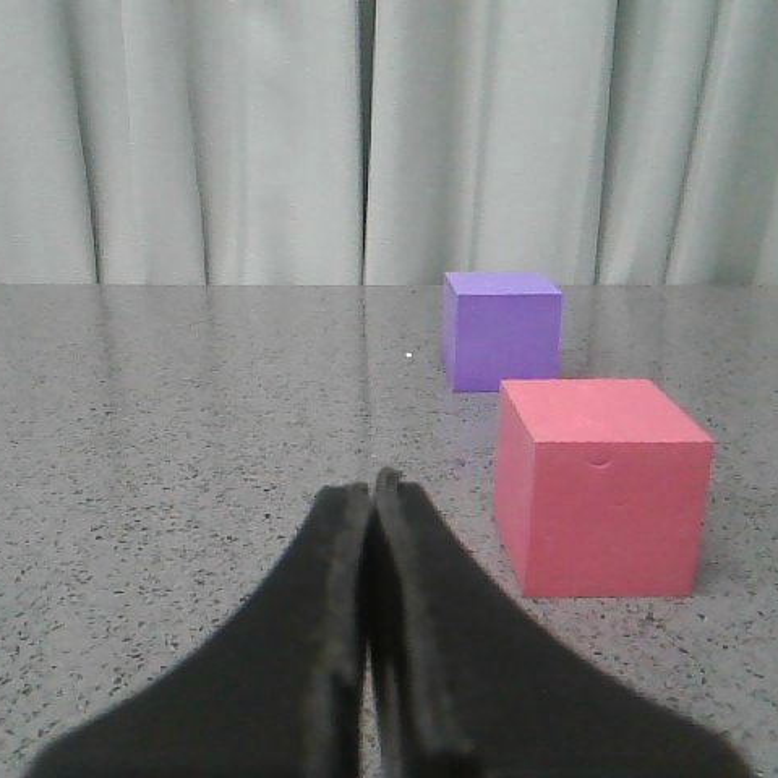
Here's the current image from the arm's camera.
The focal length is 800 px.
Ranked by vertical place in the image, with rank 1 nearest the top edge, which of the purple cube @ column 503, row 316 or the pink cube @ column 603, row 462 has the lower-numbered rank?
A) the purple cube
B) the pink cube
A) the purple cube
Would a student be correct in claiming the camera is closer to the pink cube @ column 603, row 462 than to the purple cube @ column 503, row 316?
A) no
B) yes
B) yes
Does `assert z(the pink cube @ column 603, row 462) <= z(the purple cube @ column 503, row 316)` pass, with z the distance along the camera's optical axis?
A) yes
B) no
A) yes
